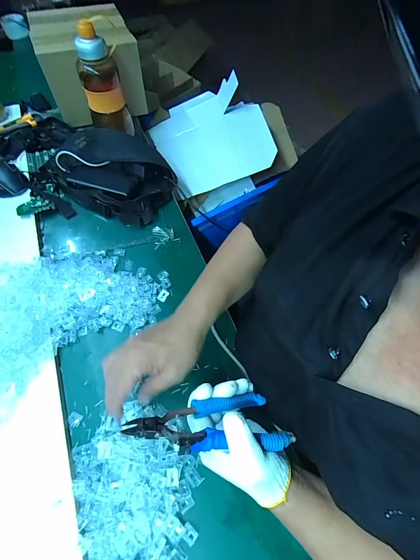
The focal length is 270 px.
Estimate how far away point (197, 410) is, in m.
0.302
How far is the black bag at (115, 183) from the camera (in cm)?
61.2
